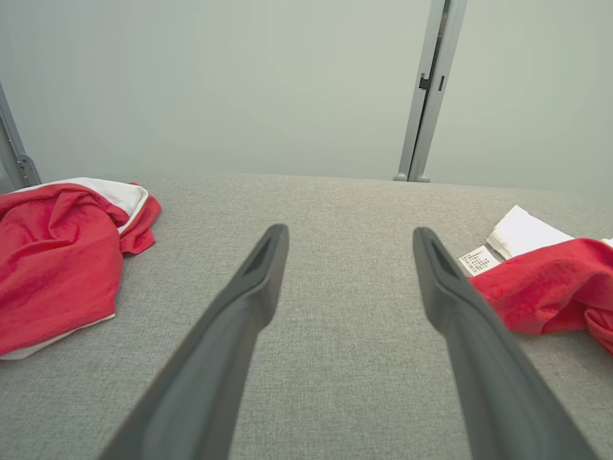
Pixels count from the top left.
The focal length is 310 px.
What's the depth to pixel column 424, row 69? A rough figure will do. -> 71 cm.
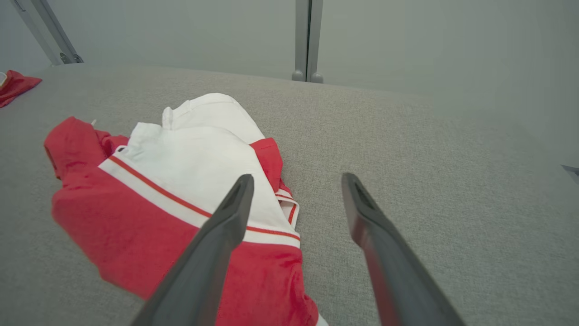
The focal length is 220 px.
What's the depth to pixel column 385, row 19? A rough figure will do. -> 59 cm.
